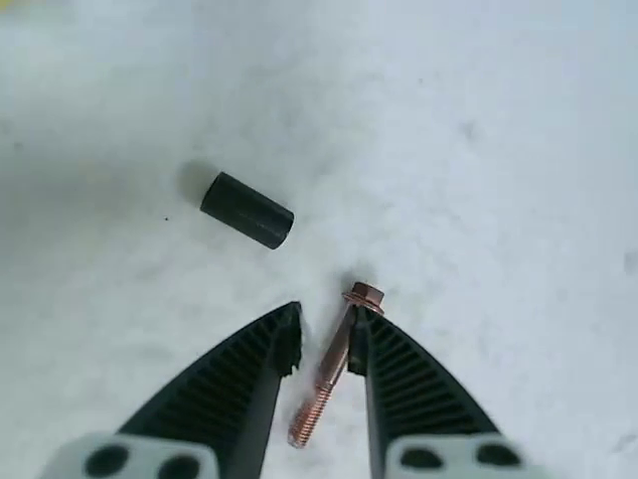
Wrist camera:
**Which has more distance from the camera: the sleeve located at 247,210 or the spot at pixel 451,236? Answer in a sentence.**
As for the spot at pixel 451,236 and the sleeve located at 247,210, the farther away is the spot at pixel 451,236.

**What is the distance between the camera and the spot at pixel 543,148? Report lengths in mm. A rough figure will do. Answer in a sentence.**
The z-distance from the camera to the spot at pixel 543,148 is 265 millimeters.

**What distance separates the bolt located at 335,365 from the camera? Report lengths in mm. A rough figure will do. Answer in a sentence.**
Measured from the camera, the bolt located at 335,365 is 198 millimeters away.

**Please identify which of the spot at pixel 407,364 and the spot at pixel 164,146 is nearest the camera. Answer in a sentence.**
Comparing the spot at pixel 407,364 with the spot at pixel 164,146, the nearer to the camera is the spot at pixel 407,364.

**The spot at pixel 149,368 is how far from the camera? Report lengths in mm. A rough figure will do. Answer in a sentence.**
The estimated depth of the spot at pixel 149,368 from the camera is 174 millimeters.

